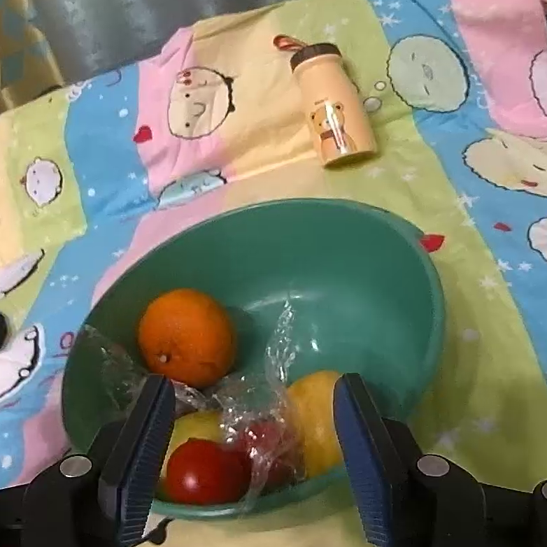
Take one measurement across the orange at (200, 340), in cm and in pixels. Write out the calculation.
Physical size ≈ 6.4 cm
Opposite edges: (141, 318), (234, 354)
Apparent size = √((234 - 141)² + (354 - 318)²) = 100 px
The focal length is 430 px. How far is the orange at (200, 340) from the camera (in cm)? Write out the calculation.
Distance from the camera = focal length × physical size / apparent size = 430 × 6.4 / 100 = 27.5 cm
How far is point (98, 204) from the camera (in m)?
0.61
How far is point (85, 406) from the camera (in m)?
0.22
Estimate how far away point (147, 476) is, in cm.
8.4
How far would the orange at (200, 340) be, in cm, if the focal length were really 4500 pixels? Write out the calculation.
Distance from the camera = focal length × physical size / apparent size = 4500 × 6.4 / 100 = 288.0 cm
